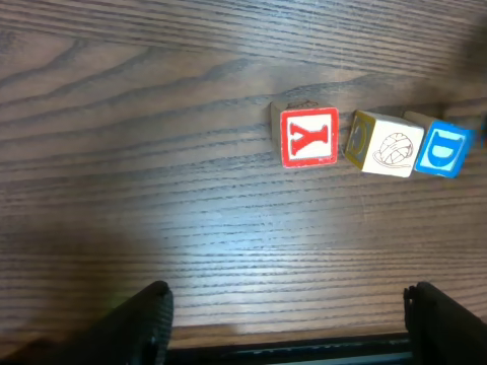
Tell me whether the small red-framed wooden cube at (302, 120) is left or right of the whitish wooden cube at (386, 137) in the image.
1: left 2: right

1

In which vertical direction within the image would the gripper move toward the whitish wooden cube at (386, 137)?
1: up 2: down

1

